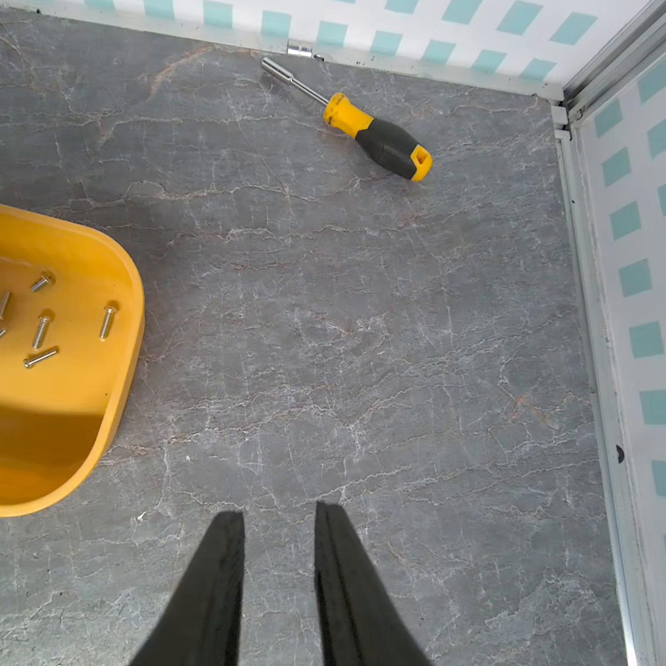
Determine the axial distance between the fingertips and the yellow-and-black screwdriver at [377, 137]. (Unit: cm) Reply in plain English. Along the gripper's pointing direction, the yellow-and-black screwdriver at [377, 137] lies ahead of the fingertips by 32.5 centimeters.
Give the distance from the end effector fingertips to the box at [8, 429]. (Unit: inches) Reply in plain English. The Euclidean distance from the gripper fingertips to the box at [8, 429] is 10.6 inches.
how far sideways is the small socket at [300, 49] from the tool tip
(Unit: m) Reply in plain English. Laterally, the small socket at [300, 49] lies away from the gripper tips by 0.017 meters right.
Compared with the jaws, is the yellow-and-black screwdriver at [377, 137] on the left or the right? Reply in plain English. Relative to the gripper, the yellow-and-black screwdriver at [377, 137] is on the right.
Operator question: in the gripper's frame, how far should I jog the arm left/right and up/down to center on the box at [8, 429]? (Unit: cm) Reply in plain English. The in-plane displacement from the gripper axis to the box at [8, 429] amounts to 20.0 centimeters left and 10.1 centimeters down.
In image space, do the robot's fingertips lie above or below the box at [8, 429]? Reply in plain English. In the 2D image, the robot's fingertips are below the box at [8, 429].
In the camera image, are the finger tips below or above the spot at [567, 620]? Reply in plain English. In the camera image, the finger tips are above the spot at [567, 620].
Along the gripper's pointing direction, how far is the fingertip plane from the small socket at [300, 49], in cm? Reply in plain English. The approach-axis offset between the TCP and the small socket at [300, 49] is 41.4 centimeters.
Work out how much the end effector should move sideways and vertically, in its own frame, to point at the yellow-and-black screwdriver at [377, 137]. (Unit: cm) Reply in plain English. Aligning the claw with the yellow-and-black screwdriver at [377, 137] in the tool frame takes 8.6 centimeters right and 7.3 centimeters up.
